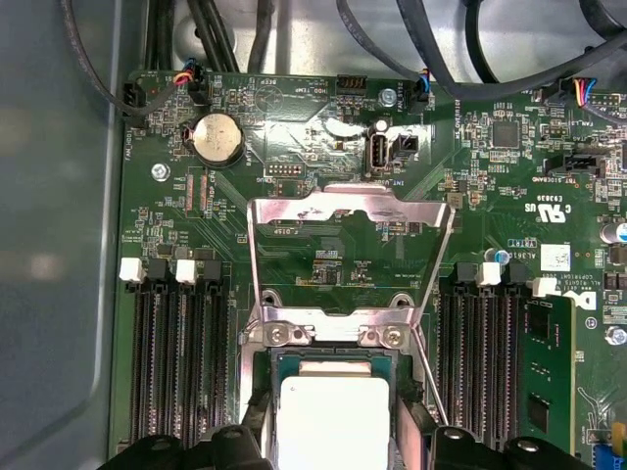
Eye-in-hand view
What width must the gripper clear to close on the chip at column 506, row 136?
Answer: It measures about 11 mm.
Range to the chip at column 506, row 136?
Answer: About 167 mm.
